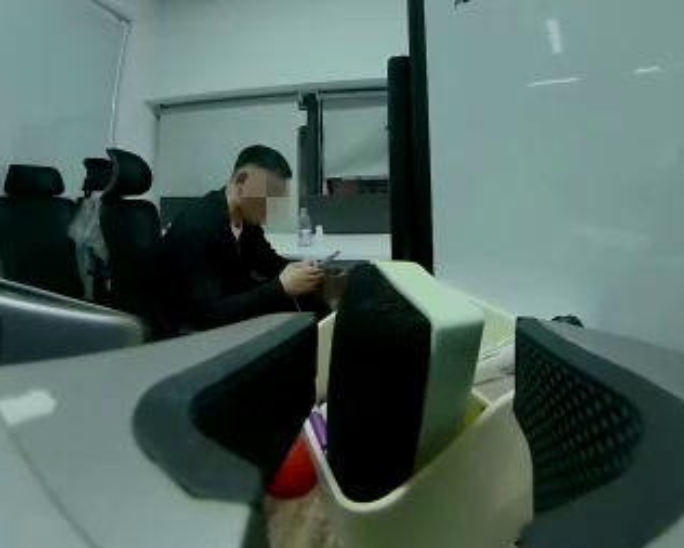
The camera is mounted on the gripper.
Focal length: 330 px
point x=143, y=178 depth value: 1.23 meters
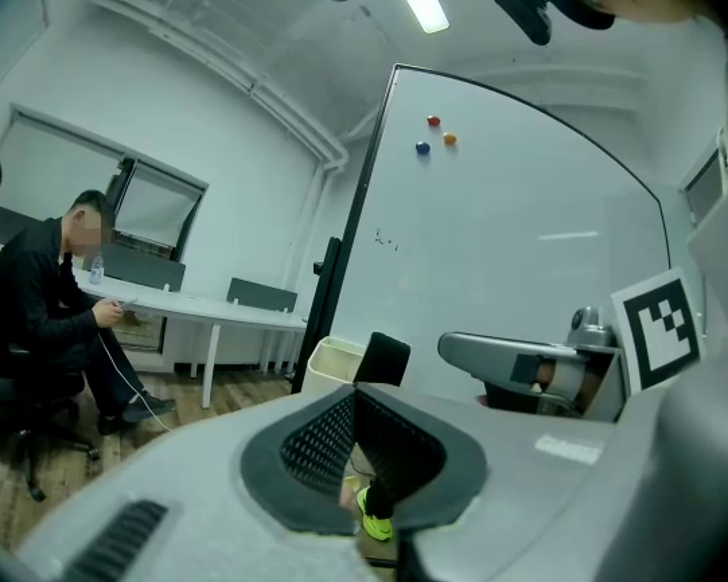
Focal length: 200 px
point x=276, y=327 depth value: 1.54 meters
